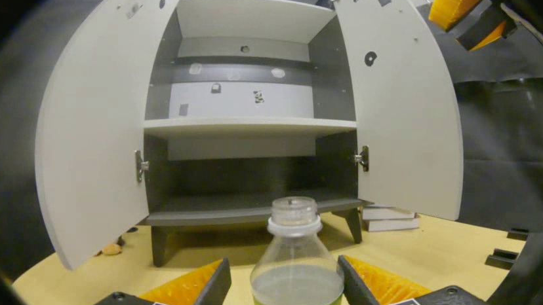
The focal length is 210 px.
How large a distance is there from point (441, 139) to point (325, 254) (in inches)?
10.46

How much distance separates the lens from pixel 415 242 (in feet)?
1.247

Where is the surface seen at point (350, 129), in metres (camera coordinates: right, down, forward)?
(0.179, -0.063, 0.452)

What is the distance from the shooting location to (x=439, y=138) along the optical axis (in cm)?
23.3

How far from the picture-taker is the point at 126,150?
0.843ft

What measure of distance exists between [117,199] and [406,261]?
1.726 feet

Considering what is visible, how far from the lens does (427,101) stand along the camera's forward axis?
0.813 feet

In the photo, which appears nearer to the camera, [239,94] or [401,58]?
[401,58]

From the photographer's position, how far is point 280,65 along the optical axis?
26.51 inches

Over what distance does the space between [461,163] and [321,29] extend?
25.19 inches

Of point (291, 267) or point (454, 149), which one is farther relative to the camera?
point (454, 149)

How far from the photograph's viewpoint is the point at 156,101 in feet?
1.412

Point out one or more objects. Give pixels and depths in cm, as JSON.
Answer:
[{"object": "table", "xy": [437, 251], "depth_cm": 31.3}, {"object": "grey cabinet", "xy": [252, 127], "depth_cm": 40.7}]

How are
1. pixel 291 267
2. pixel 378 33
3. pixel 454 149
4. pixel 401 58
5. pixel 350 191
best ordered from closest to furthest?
pixel 291 267
pixel 454 149
pixel 401 58
pixel 378 33
pixel 350 191

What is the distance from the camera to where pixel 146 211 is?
31.5cm

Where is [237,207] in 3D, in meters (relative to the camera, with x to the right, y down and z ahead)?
(-0.075, 0.131, 0.427)

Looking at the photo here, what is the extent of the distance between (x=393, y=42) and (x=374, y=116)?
0.181 meters

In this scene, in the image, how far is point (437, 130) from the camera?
23.6 centimetres
